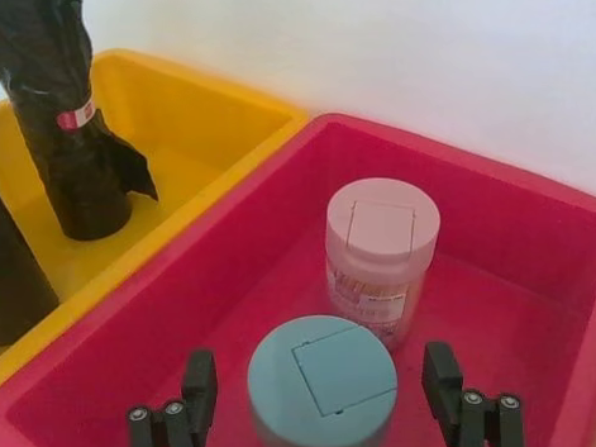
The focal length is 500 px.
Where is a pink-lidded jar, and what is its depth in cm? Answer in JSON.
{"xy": [382, 226], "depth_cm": 21.3}
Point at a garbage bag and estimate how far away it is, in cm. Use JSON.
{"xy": [20, 4], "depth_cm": 21.5}
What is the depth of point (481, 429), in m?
0.140
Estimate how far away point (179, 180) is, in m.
0.357
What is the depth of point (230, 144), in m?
0.343
